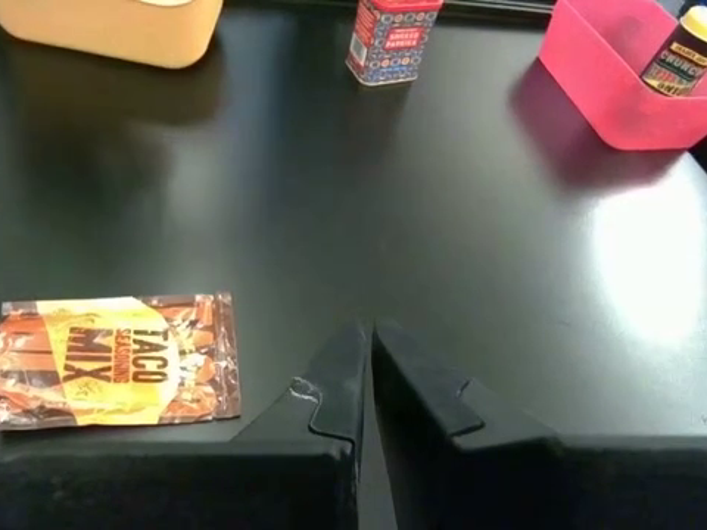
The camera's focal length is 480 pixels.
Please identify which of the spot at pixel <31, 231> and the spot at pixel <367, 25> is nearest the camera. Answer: spot at pixel <31, 231>
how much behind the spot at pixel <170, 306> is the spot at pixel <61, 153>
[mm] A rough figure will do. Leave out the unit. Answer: 58
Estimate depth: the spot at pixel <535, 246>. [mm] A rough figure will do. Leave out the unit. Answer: 381
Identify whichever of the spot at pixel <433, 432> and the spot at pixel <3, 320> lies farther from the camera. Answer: spot at pixel <3, 320>
